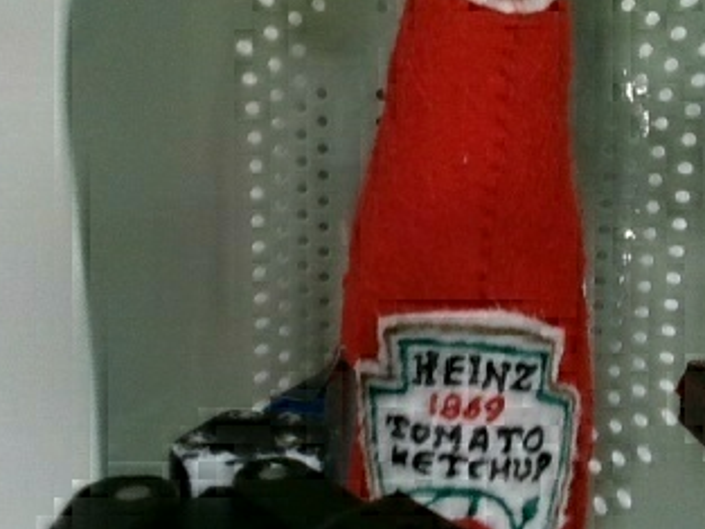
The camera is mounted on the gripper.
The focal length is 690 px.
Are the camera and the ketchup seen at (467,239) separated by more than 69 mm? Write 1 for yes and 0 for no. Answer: 1
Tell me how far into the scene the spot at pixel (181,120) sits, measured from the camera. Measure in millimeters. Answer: Approximately 198 mm
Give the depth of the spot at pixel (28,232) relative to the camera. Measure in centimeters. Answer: Approximately 20.1 cm
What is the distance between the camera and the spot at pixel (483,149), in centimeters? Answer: Approximately 15.8 cm
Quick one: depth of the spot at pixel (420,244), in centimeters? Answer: Approximately 16.2 cm
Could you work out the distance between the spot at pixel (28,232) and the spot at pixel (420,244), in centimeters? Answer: Approximately 11.5 cm
